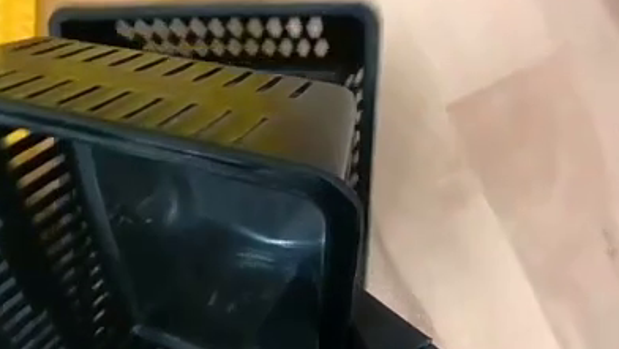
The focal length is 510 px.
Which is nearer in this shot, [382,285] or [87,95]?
[87,95]

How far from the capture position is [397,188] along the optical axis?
221 mm

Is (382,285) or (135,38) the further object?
(382,285)

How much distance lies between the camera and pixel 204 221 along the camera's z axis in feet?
0.50

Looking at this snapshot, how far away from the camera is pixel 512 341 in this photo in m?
0.22

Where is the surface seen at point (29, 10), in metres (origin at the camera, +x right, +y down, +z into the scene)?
(-0.123, -0.072, 0.221)

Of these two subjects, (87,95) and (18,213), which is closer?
(87,95)

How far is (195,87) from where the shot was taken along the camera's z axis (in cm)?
11.3

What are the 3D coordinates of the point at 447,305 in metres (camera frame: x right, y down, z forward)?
(0.060, 0.058, 0.224)

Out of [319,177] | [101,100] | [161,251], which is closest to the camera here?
[319,177]

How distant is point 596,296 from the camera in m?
0.21

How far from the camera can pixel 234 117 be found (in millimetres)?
96

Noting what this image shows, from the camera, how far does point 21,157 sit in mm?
137

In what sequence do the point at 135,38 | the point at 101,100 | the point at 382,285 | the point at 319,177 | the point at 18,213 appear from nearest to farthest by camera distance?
the point at 319,177 < the point at 101,100 < the point at 18,213 < the point at 135,38 < the point at 382,285

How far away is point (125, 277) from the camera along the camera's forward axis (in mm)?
174

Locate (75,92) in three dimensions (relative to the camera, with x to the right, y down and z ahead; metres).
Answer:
(-0.048, -0.017, 0.102)

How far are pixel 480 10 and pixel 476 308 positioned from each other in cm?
12.4

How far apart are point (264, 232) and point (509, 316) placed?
0.434 feet

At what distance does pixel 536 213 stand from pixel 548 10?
80 millimetres

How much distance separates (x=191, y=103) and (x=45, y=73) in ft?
0.13

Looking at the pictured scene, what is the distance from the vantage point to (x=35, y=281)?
0.15 meters
